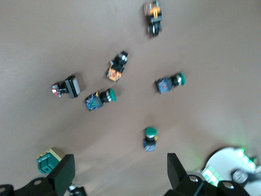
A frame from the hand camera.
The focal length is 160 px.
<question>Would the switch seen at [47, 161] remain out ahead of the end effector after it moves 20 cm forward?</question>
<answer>Yes.</answer>
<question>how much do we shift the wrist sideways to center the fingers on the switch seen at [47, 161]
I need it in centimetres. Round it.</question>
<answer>Left: 22 cm.</answer>
